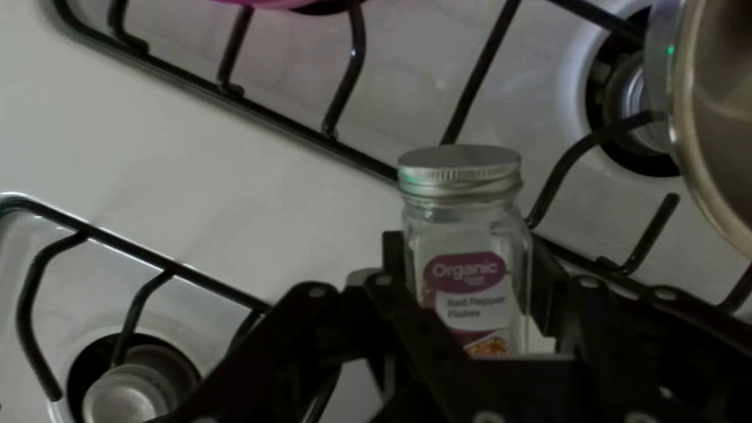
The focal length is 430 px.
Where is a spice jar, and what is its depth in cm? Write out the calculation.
Pixel: (461, 236)
Opposite edges: (405, 255), (532, 245)
Size in pixels = √((532 − 405)² + (255 − 245)²) = 127 px
True size ≈ 4.2 cm
Depth = focal length × true size / size in pixels = 430 × 4.2 / 127 = 14.2 cm
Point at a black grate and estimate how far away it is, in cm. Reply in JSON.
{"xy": [143, 295], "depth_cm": 24.1}
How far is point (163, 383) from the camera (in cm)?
29.7
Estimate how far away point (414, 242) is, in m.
0.14
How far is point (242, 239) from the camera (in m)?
0.26
